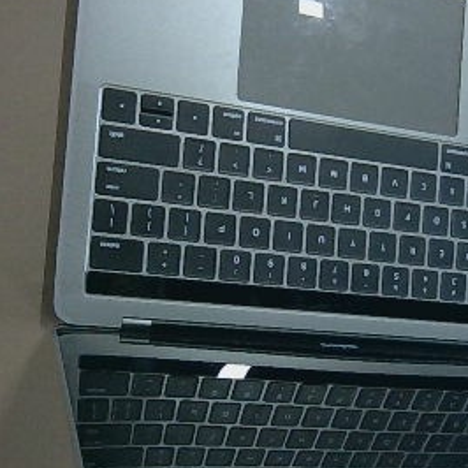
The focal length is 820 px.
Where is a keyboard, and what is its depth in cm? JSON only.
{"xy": [217, 199], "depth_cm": 42.6}
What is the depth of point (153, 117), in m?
0.415
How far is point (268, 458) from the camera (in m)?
0.301
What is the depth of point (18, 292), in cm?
39.8
